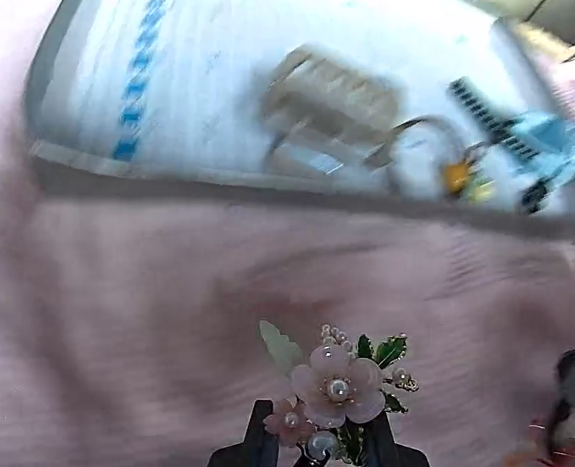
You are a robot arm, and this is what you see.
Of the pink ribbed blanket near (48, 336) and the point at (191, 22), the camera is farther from the point at (191, 22).
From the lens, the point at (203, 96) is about 8.2in away.
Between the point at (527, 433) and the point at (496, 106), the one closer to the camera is the point at (527, 433).
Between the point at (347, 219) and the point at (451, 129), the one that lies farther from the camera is the point at (451, 129).
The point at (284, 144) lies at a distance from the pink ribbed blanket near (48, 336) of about 5.2in.
